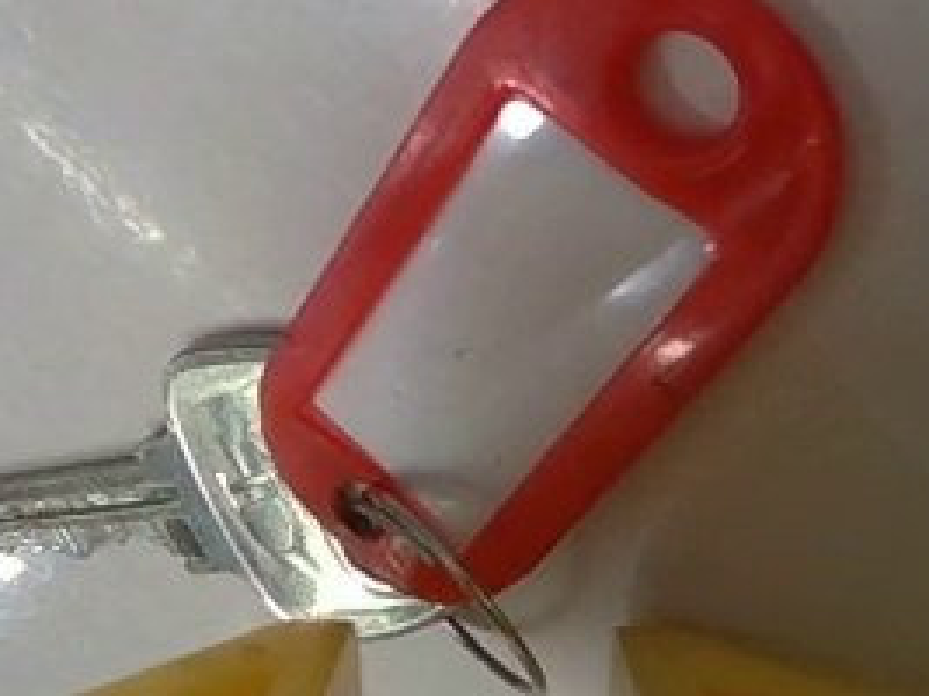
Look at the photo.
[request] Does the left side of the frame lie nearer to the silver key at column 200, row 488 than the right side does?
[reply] yes
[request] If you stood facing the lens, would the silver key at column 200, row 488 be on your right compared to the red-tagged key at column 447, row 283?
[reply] yes
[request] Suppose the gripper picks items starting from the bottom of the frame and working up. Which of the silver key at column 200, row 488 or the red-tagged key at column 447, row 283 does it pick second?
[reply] the red-tagged key
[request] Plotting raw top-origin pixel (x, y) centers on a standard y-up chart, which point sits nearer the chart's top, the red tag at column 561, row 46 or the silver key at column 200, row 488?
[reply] the silver key
